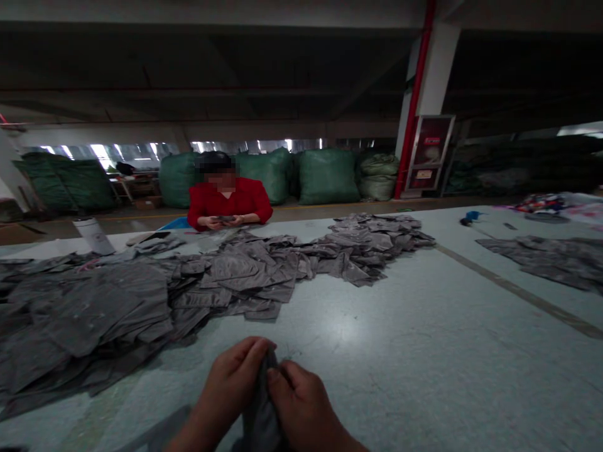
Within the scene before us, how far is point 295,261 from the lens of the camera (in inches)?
25.73

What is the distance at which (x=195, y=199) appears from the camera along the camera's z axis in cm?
112.0

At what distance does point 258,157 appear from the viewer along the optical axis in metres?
4.002

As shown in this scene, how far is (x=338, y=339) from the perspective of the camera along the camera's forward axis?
423 millimetres

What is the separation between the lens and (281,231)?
1.084 m

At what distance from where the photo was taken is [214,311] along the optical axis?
1.613 ft

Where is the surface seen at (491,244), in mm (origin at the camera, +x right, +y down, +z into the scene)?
(840, 105, 830)

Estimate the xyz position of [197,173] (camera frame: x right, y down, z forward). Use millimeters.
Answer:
(-575, -386, 1058)

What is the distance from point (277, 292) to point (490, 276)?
676 millimetres

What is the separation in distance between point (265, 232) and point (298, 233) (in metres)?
0.181

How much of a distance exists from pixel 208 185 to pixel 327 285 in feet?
3.122

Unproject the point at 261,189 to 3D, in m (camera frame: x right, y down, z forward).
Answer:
(-0.251, -0.304, 1.210)

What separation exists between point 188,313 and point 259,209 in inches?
33.00

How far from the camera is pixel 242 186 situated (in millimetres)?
1169

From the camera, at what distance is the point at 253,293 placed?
54.6cm

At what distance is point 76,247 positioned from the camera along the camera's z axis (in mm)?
893
